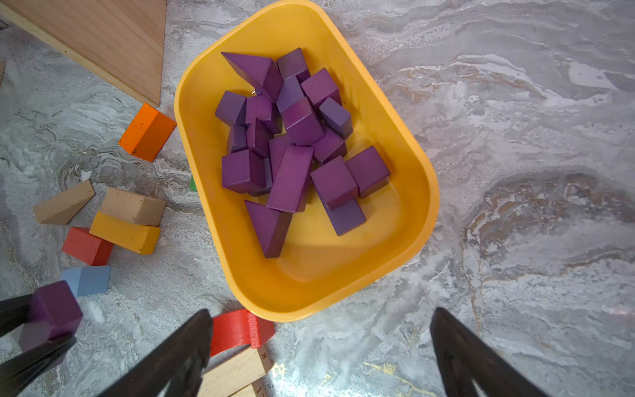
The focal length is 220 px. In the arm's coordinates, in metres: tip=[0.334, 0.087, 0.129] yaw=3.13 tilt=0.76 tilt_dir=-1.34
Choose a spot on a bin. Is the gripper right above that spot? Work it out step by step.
Bin: at (326, 274)
Spot straight below the gripper: (337, 301)
Gap right in the image ≈ -0.018 m
Gap up in the image ≈ 0.013 m
Image right, in the arm's axes = (cos(yaw), sin(yaw)) = (cos(3.13), sin(3.13)) = (-1.000, 0.012)
Image up, in the arm's axes = (-sin(yaw), cos(yaw)) = (-0.012, -1.000)
Move = gap right * image right + gap up * image up = -0.018 * (-1.000, 0.012) + 0.013 * (-0.012, -1.000) = (0.018, -0.013) m
Goal = tip + move = (0.334, 0.087) + (0.018, -0.013) = (0.352, 0.074) m
Distance to move = sqrt(0.018^2 + (-0.013)^2) = 0.022 m
Lined up (within 0.02 m)? 0.022 >= 0.02, so no
